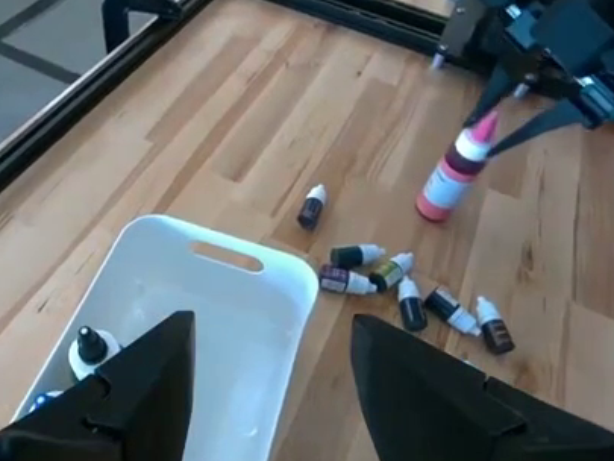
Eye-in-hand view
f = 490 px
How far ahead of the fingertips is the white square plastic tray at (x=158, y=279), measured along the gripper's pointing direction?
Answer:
26.9 cm.
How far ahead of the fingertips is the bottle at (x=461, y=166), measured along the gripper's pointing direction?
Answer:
33.1 cm.
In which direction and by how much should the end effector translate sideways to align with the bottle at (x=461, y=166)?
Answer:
18.4 cm to the right.
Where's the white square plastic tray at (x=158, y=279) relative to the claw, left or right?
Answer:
Left.
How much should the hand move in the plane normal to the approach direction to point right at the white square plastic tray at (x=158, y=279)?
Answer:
7.5 cm to the left; 10.0 cm down.
